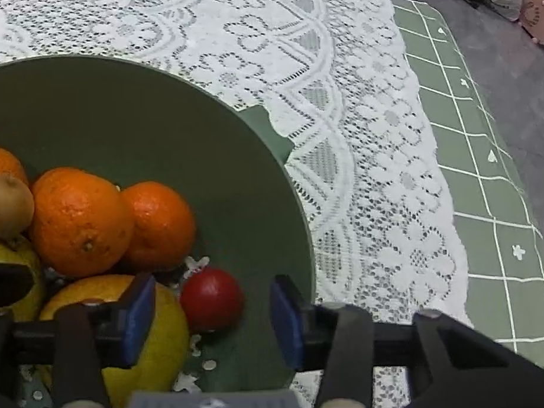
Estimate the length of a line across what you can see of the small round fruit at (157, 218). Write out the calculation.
True size: about 4.2 cm
Endpoints: (157, 182), (159, 269)
Size in pixels = sqrt((159 - 157)^2 + (269 - 182)^2) = 87 px
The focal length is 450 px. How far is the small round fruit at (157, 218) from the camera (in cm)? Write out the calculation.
Depth = focal length * true size / size in pixels = 450 * 4.2 / 87 = 21.7 cm
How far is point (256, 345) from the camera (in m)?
0.175
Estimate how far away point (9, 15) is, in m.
0.340
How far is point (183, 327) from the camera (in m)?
0.179
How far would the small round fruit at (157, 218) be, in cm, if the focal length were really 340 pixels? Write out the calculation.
Depth = focal length * true size / size in pixels = 340 * 4.2 / 87 = 16.4 cm
